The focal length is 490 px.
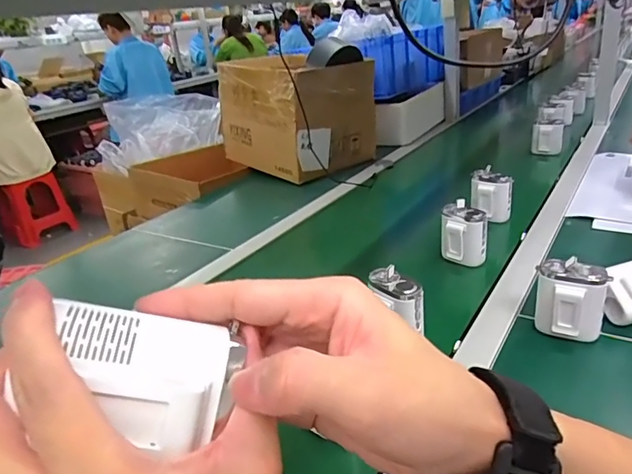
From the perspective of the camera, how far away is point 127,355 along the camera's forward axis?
17.9cm

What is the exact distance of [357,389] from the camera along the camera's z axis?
0.169 m

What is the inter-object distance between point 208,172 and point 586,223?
1.063 metres

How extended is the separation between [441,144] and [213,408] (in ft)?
4.204

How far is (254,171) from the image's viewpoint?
130.2 centimetres

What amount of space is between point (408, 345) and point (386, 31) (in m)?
1.267

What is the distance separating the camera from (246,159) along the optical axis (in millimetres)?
1320

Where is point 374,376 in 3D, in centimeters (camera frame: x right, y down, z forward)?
(2.1, 5.0, 17.6)

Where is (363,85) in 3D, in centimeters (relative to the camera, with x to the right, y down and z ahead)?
(11.8, -37.5, 120.6)

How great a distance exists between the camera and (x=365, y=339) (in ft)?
0.626

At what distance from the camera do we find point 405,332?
7.84 inches

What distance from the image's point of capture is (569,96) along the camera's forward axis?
1464 mm

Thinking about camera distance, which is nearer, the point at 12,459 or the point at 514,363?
the point at 12,459

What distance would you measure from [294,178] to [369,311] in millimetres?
1009

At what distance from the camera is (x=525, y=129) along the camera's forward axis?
4.964ft

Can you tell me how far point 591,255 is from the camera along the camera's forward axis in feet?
2.525

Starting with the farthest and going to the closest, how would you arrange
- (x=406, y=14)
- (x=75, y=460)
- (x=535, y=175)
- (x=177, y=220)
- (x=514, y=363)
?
1. (x=406, y=14)
2. (x=535, y=175)
3. (x=177, y=220)
4. (x=514, y=363)
5. (x=75, y=460)

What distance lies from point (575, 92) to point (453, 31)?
0.427 meters

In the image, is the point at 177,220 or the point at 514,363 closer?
the point at 514,363

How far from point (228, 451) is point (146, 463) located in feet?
0.103

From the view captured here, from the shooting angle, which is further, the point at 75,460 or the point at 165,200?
the point at 165,200

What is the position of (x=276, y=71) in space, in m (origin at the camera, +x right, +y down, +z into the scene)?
(-0.090, -0.378, 1.106)

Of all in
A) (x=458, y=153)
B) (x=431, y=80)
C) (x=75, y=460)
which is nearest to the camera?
(x=75, y=460)
